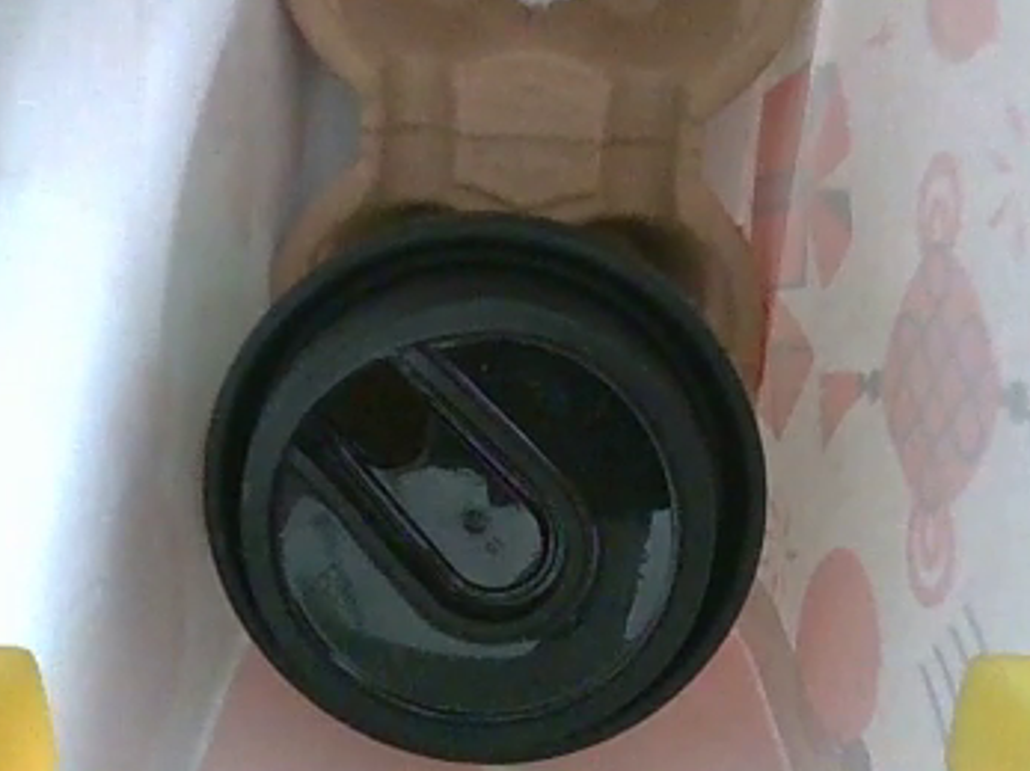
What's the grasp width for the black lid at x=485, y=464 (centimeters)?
roughly 8.4cm
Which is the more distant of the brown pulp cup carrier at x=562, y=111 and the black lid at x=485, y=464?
the brown pulp cup carrier
